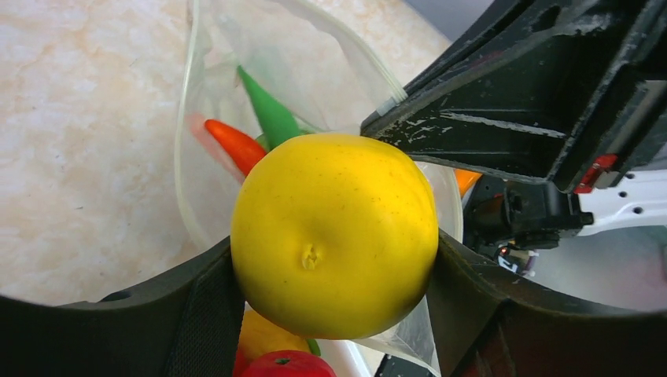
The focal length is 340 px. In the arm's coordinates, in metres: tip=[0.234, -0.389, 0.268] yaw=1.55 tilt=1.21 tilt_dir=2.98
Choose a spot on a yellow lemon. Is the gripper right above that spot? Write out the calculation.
Yellow lemon: at (334, 219)
Where the gripper would land: (339, 232)
Gap right in the picture: about -0.019 m
Gap up in the picture: about -0.006 m (measured parallel to the ground, though from here the point appears above the landing spot)
Picture right, in the arm's axes = (cos(yaw), sin(yaw)) = (cos(1.55), sin(1.55)) = (0.021, 1.000)
Picture up, in the arm's axes = (-sin(yaw), cos(yaw)) = (-1.000, 0.021)
Move = gap right * picture right + gap up * picture up = -0.019 * (0.021, 1.000) + (-0.006) * (-1.000, 0.021) = (0.006, -0.019) m
Goal = tip + move = (0.234, -0.389) + (0.006, -0.019) = (0.240, -0.408) m
Length of the move = sqrt(0.006^2 + (-0.019)^2) = 0.01992 m
Lined up (within 0.02 m)? 0.01992 < 0.02, so yes
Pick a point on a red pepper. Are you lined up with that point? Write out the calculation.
Red pepper: at (295, 361)
Where the gripper would land: (339, 232)
Gap right in the picture: about 0.007 m (measured parallel to the ground, though from here the point appears left of the landing spot)
Gap up in the picture: about -0.069 m
Picture right, in the arm's axes = (cos(yaw), sin(yaw)) = (cos(1.55), sin(1.55)) = (0.021, 1.000)
Picture up, in the arm's axes = (-sin(yaw), cos(yaw)) = (-1.000, 0.021)
Move = gap right * picture right + gap up * picture up = 0.007 * (0.021, 1.000) + (-0.069) * (-1.000, 0.021) = (0.069, 0.006) m
Goal = tip + move = (0.234, -0.389) + (0.069, 0.006) = (0.303, -0.383) m
Length of the move = sqrt(0.069^2 + 0.006^2) = 0.069 m
Lined up (within 0.02 m)? 0.069 >= 0.02, so no
